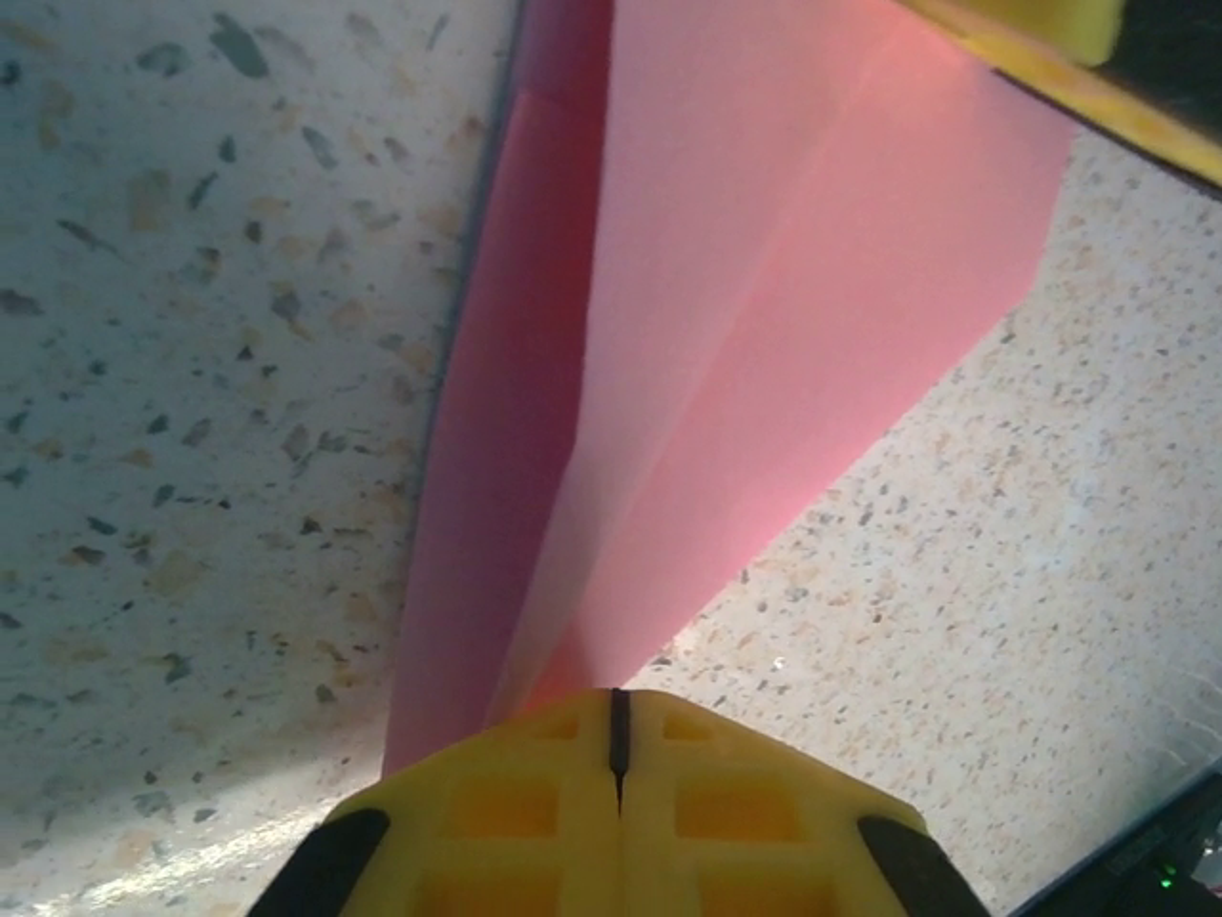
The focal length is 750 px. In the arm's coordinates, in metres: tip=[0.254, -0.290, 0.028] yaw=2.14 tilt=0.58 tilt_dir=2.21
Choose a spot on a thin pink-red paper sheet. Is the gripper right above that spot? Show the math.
Thin pink-red paper sheet: pixel (749, 237)
Going straight down, the gripper lands at: (555, 654)
Offset right in the image ≈ 0.032 m
Offset up in the image ≈ 0.056 m
Image right, in the arm's axes = (cos(yaw), sin(yaw)) = (cos(2.14), sin(2.14)) = (-0.539, 0.842)
Image up, in the arm's axes = (-sin(yaw), cos(yaw)) = (-0.842, -0.539)
Move = offset right · image right + offset up · image up = 0.032 · (-0.539, 0.842) + 0.056 · (-0.842, -0.539) = (-0.064, -0.003) m
New position = tip + move = (0.254, -0.290) + (-0.064, -0.003) = (0.190, -0.293) m
Length of the move = √((-0.064)² + (-0.003)²) = 0.064 m
Lined up (within 0.02 m)? 0.064 ≥ 0.02, so no
